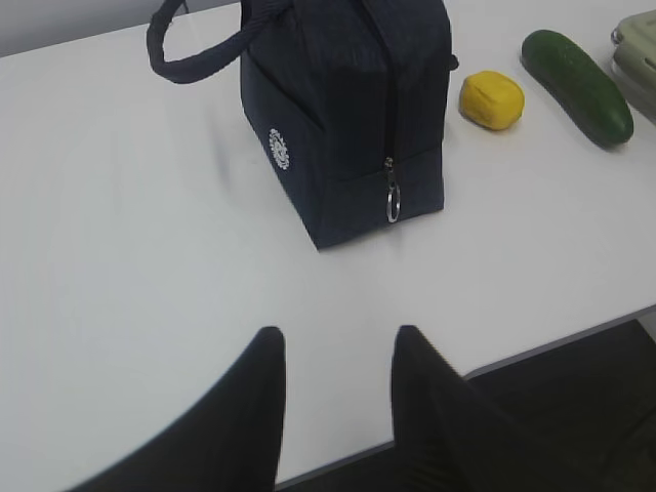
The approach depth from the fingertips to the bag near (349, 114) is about 25.8 cm.
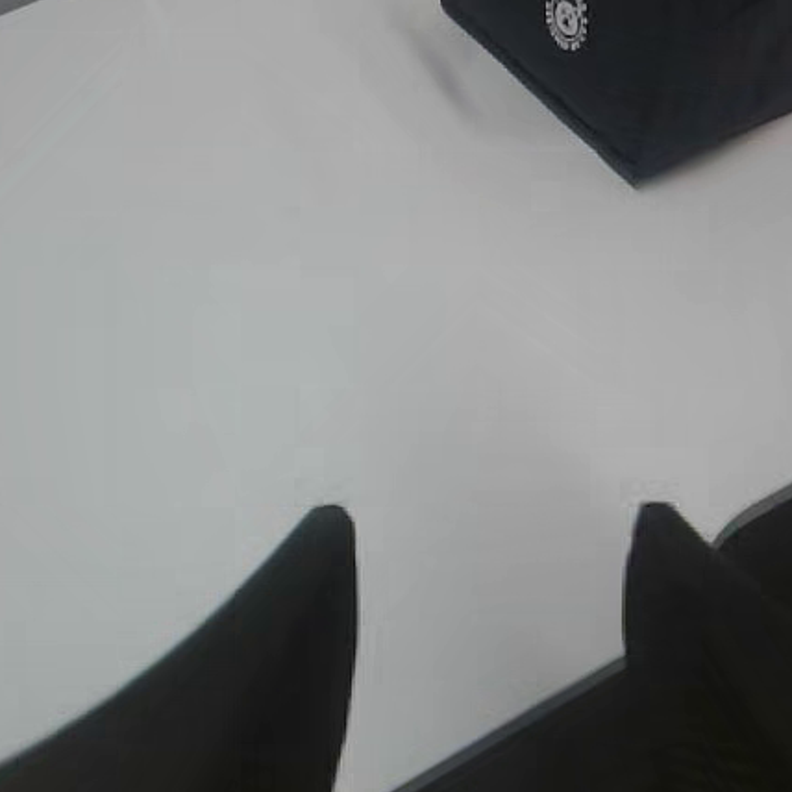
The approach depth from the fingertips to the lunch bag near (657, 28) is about 32.4 cm.
